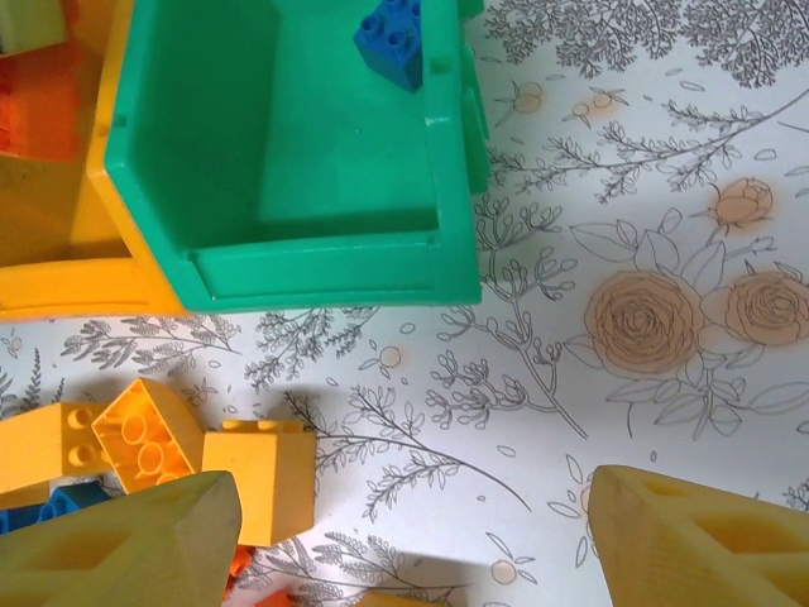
Prompt: Does the smooth boxy yellow brick seen at x=48, y=443 need to move down or up in the image so that it reaches the yellow plastic bin seen at x=68, y=237?
[1] down [2] up
Response: [2]

Prompt: Which way in the frame, right or left, does the yellow lego seen at x=268, y=455 need to be nudged to align with the gripper?
[1] left [2] right
Response: [2]

Prompt: Compared with the smooth boxy yellow brick seen at x=48, y=443, is the yellow lego seen at x=268, y=455 on the right or the left in the picture?
[1] left [2] right
Response: [2]

Prompt: Can you tell whether the yellow plastic bin seen at x=68, y=237 is farther from the camera or closer to it than the yellow lego seen at x=268, y=455?
[1] farther [2] closer
Response: [1]

